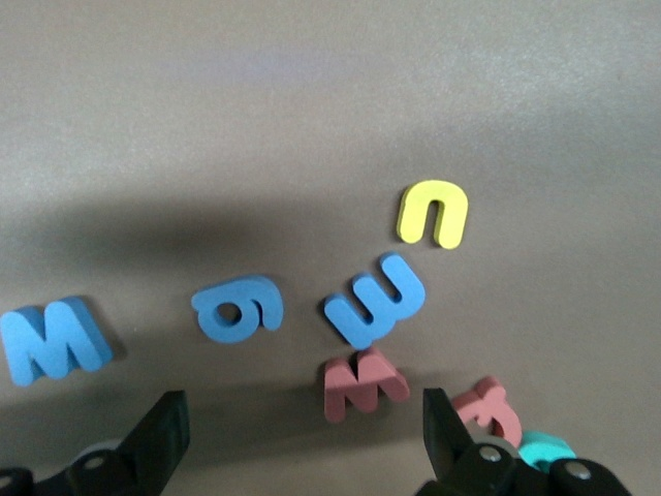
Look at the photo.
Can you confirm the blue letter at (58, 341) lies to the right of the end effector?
No
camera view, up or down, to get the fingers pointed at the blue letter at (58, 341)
Up
